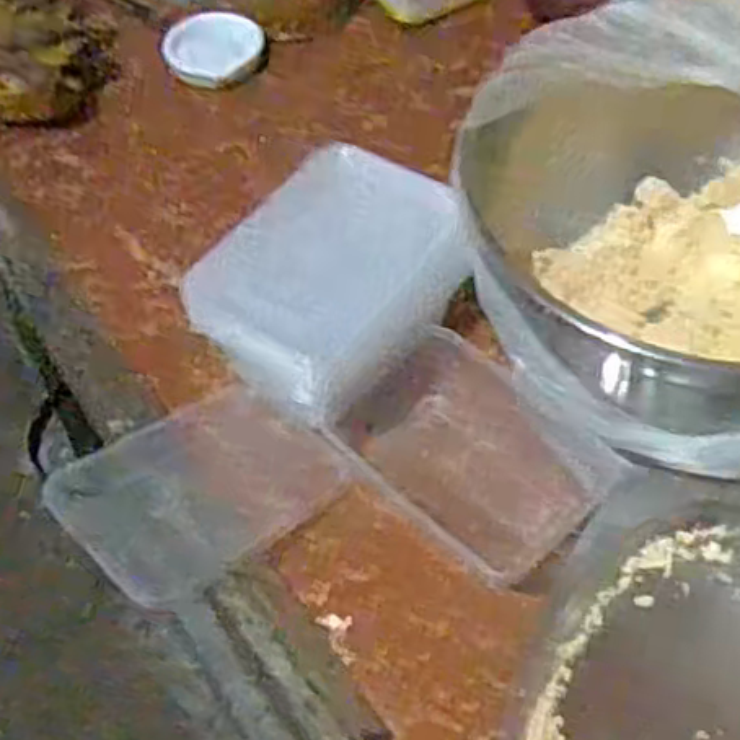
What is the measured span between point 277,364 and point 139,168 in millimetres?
294

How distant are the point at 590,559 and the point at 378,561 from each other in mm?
128

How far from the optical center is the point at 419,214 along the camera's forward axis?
2.209 feet

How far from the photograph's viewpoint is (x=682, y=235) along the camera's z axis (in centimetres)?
76.4

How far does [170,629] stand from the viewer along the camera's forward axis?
0.557 meters

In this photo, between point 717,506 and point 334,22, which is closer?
point 717,506

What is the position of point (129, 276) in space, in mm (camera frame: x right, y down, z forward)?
(-175, -68, 787)

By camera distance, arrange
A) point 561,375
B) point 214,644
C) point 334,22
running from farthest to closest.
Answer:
point 334,22 → point 561,375 → point 214,644

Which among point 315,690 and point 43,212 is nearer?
point 315,690

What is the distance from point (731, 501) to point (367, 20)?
0.538m

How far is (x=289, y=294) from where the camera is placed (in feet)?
2.154

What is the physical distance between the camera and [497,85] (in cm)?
66.1

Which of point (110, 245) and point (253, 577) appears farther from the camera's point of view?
point (110, 245)

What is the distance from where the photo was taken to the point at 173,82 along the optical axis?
3.039 ft

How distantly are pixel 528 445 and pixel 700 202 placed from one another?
23.3cm

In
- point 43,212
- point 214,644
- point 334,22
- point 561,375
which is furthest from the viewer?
point 334,22

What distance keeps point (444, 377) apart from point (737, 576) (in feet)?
0.728

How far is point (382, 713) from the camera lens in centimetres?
58.2

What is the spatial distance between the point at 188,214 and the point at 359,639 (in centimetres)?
38.8

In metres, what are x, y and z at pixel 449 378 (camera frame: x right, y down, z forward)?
(0.052, 0.006, 0.697)

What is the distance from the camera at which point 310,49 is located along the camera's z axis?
94.6cm

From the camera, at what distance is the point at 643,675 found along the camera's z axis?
0.602m

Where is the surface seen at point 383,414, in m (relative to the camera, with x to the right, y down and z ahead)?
(0.009, 0.030, 0.692)
